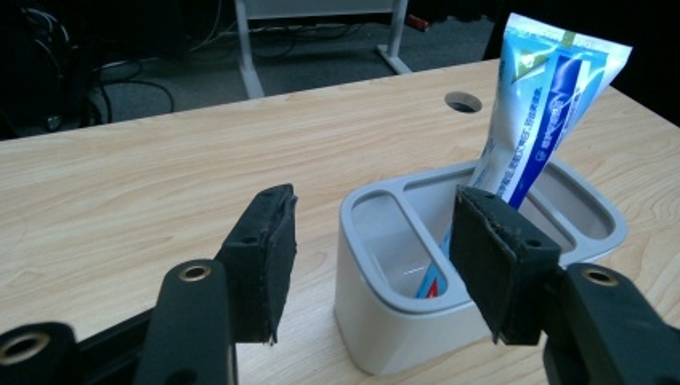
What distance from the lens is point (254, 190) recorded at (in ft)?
1.092

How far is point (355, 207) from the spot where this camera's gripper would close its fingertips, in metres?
0.072

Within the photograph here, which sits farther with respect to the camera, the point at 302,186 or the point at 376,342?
the point at 302,186

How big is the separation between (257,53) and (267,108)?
1.507 m

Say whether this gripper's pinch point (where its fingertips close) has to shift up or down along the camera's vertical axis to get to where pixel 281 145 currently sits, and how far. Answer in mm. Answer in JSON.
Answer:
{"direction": "up", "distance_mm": 59}

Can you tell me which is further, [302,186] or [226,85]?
[226,85]

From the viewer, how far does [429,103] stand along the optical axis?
1.480 ft

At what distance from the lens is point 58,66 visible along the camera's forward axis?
1274 millimetres

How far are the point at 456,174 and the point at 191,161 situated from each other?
0.263 metres

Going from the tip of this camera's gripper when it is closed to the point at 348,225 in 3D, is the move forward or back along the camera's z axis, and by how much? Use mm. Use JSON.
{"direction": "forward", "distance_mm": 58}

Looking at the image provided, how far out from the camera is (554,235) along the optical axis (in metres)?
0.189

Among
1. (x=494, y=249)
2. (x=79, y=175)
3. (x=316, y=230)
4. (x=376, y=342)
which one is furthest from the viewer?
(x=79, y=175)

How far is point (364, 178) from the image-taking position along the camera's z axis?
1.159 ft

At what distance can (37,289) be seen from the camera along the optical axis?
0.833ft

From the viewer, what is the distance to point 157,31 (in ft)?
4.538

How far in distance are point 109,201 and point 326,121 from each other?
0.234m

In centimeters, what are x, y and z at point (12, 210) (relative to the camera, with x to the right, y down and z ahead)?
(-28.2, 1.5, 29.7)

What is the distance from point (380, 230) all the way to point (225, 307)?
0.154 meters

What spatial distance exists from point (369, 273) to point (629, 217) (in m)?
0.334

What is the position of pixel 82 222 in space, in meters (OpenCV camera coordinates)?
(-0.220, 0.025, 0.294)

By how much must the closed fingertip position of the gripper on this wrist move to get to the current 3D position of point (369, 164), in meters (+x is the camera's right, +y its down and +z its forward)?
(0.021, -0.038, 0.254)

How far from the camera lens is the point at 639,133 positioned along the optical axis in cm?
43.9

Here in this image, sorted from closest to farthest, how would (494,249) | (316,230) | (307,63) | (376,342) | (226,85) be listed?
(494,249) → (376,342) → (316,230) → (226,85) → (307,63)

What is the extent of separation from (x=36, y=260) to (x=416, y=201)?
29.3 centimetres

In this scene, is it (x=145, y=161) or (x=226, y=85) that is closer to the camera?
(x=145, y=161)

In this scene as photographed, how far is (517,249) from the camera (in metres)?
0.072

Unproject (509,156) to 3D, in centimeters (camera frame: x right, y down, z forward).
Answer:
(8.3, -1.8, 17.0)
